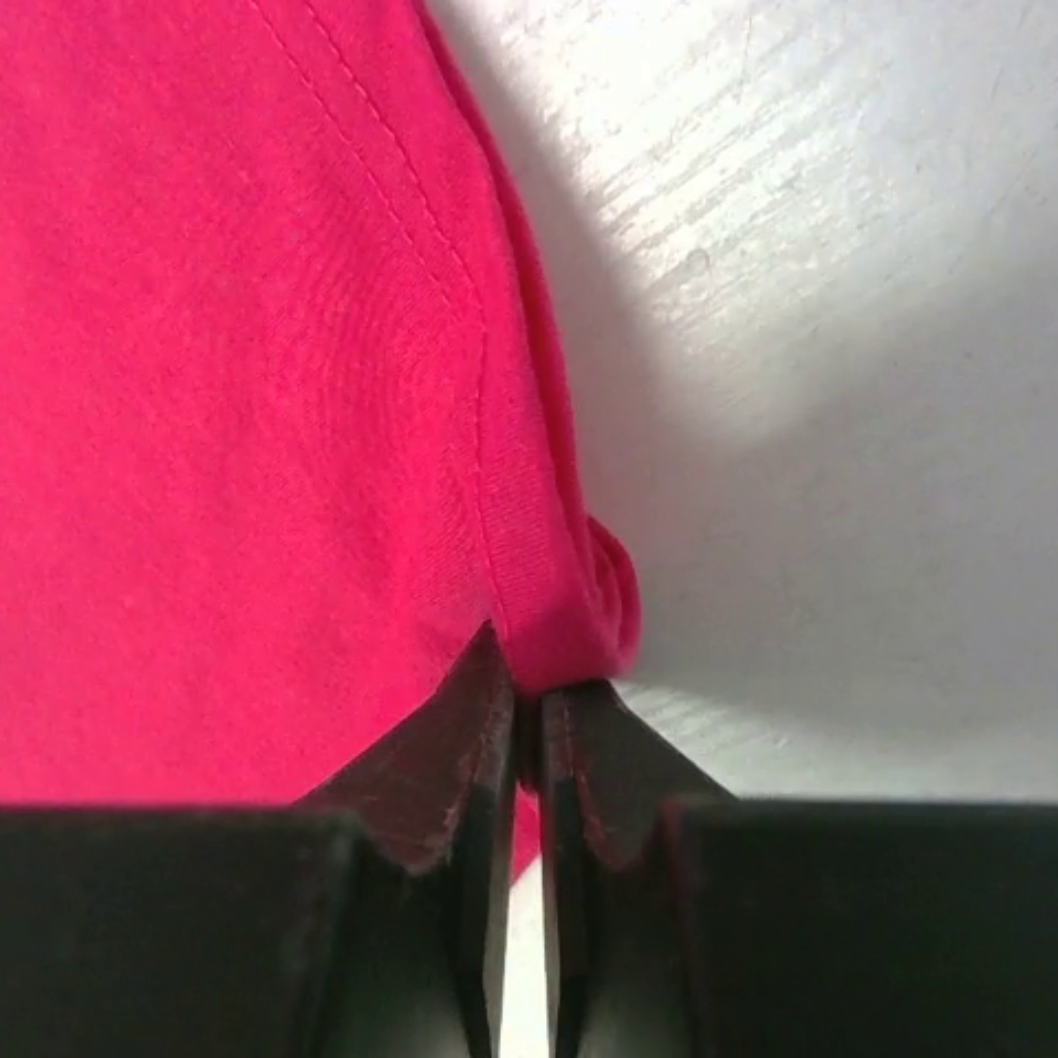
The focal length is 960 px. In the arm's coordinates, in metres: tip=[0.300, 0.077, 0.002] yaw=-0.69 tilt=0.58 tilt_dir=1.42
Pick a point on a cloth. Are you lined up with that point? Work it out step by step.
Cloth: at (102, 479)
Going straight down, the gripper lands at: (531, 638)
Error right in the picture ~ -0.081 m
Error up in the picture ~ 0.018 m
Picture right, in the arm's axes = (cos(yaw), sin(yaw)) = (cos(-0.69), sin(-0.69)) = (0.771, -0.637)
Picture up, in the arm's axes = (-sin(yaw), cos(yaw)) = (0.637, 0.771)
Move = error right * picture right + error up * picture up = -0.081 * (0.771, -0.637) + 0.018 * (0.637, 0.771) = (-0.051, 0.065) m
New position = tip + move = (0.300, 0.077) + (-0.051, 0.065) = (0.249, 0.142) m
Length of the move = sqrt((-0.051)**2 + 0.065**2) = 0.083 m
Lined up (within 0.02 m)? 0.083 >= 0.02, so no
